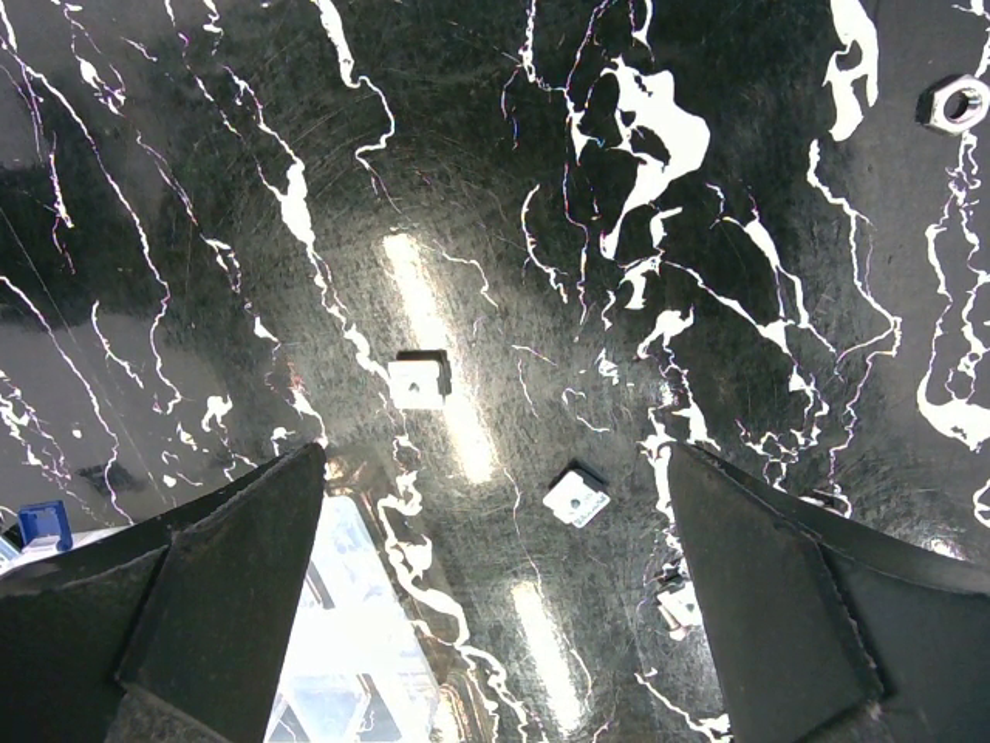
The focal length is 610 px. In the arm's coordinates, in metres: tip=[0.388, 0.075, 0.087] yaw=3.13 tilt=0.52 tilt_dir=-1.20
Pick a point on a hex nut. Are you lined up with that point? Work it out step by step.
Hex nut: at (953, 107)
Where the gripper would land: (541, 351)
Offset right in the picture ≈ 0.113 m
Offset up in the picture ≈ 0.080 m
Picture right, in the arm's axes = (cos(yaw), sin(yaw)) = (cos(3.13), sin(3.13)) = (-1.000, 0.012)
Picture up, in the arm's axes = (-sin(yaw), cos(yaw)) = (-0.012, -1.000)
Move = offset right * picture right + offset up * picture up = 0.113 * (-1.000, 0.012) + 0.080 * (-0.012, -1.000) = (-0.114, -0.079) m
Goal = tip + move = (0.388, 0.075) + (-0.114, -0.079) = (0.274, -0.004) m
Distance to move = sqrt((-0.114)^2 + (-0.079)^2) = 0.139 m
Lined up (within 0.02 m)? 0.139 >= 0.02, so no
